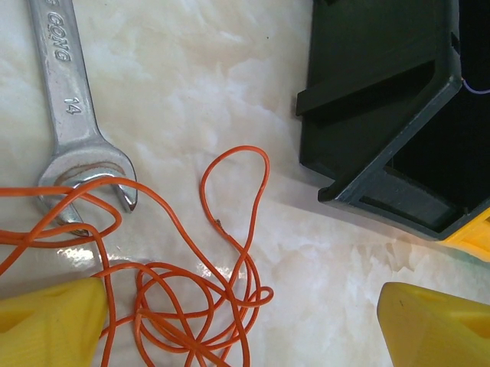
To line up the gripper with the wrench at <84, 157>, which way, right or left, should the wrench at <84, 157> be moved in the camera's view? right
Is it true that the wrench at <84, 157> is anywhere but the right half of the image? yes
